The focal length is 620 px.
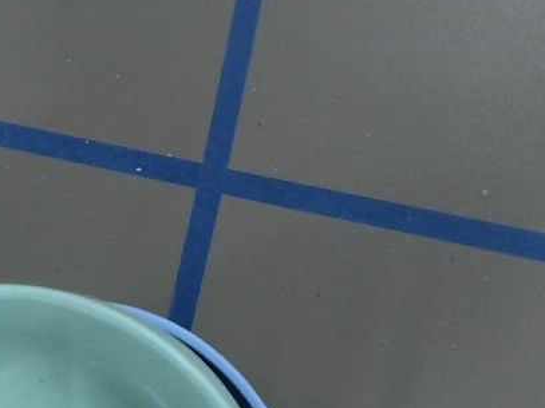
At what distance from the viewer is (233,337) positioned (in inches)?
9.09

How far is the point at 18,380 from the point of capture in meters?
0.193

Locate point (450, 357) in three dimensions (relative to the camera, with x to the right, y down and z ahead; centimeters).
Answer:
(6.4, 5.6, 22.7)

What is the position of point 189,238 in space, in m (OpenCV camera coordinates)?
(-0.032, 0.013, 0.235)

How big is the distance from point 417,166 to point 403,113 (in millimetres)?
21

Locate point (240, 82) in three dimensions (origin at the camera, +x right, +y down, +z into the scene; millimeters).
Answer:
(-13, -47, 240)

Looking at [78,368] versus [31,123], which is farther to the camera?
[31,123]

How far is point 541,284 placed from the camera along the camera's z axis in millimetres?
229

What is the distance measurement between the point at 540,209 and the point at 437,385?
0.074 meters

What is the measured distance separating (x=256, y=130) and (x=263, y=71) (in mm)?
23

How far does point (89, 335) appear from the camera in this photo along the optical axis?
18.4 cm

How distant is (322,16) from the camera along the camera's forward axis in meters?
0.241

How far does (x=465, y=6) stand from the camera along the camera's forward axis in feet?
0.786

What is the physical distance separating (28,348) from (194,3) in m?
0.144

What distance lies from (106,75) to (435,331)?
0.522 ft

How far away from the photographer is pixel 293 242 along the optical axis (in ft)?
0.766

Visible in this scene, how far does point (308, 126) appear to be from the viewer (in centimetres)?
23.7

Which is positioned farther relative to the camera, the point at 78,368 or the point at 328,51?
the point at 328,51

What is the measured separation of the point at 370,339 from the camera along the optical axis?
0.229 meters

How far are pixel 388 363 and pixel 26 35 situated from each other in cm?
19.1

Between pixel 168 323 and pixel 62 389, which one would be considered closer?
pixel 62 389
